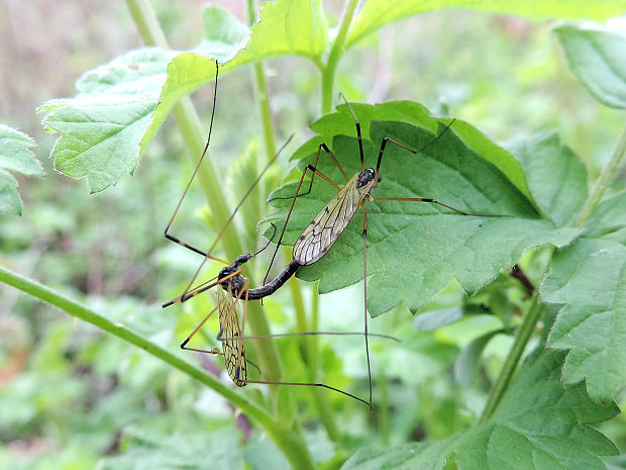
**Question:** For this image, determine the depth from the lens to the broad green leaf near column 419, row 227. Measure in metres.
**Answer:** 0.085 metres

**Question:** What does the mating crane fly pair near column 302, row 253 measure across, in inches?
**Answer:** 1.1 inches

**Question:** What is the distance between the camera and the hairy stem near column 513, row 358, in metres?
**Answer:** 0.086 metres

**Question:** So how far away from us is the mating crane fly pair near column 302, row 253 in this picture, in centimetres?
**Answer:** 8.5 centimetres

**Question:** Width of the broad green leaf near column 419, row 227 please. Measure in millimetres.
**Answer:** 20 millimetres

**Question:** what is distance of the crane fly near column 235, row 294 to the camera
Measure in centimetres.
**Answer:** 9.3 centimetres

